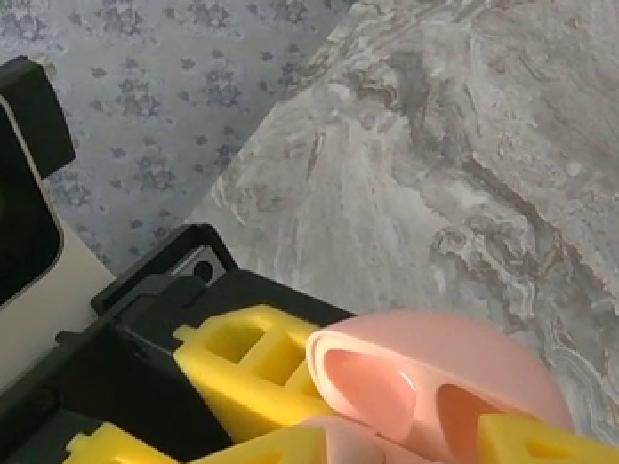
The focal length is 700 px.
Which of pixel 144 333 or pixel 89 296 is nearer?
pixel 144 333

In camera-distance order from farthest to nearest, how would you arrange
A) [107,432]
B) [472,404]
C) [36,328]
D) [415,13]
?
1. [415,13]
2. [36,328]
3. [107,432]
4. [472,404]

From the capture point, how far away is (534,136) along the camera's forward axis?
1.521 feet

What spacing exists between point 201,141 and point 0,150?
0.64 meters

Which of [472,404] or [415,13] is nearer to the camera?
[472,404]

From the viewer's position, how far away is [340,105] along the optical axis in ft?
2.10

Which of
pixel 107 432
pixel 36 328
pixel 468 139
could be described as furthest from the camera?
pixel 468 139

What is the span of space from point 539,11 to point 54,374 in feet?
1.56

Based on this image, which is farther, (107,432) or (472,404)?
(107,432)

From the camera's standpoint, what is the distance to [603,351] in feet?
1.20

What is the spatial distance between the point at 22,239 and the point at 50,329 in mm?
31

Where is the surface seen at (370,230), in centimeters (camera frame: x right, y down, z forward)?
(4.8, -0.2, 53.9)

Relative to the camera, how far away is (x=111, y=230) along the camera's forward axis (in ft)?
2.54

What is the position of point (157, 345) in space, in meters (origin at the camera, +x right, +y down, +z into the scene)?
(-0.030, 0.023, 0.146)

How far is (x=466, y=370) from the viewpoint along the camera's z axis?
0.10m

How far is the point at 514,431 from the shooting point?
84 mm

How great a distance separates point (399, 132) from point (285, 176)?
0.13 meters

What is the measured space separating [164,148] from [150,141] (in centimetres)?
1.8

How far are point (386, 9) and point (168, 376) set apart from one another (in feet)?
1.89

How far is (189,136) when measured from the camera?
2.498ft

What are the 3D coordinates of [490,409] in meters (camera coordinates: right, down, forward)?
(0.026, 0.025, 0.098)

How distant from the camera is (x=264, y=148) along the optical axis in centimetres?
69.8

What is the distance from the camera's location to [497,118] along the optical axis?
49.6 cm
